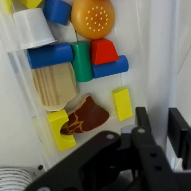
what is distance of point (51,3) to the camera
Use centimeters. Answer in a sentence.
The depth of point (51,3) is 30.8 cm.
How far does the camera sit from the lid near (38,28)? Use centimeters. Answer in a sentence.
The lid near (38,28) has a depth from the camera of 28.9 cm.
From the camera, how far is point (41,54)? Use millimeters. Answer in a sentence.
The camera sees point (41,54) at a depth of 310 mm.
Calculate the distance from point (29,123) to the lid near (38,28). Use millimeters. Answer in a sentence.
The direct distance between point (29,123) and the lid near (38,28) works out to 164 mm.
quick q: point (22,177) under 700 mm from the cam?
yep
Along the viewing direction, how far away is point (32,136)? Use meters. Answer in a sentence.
The depth of point (32,136) is 0.386 m.
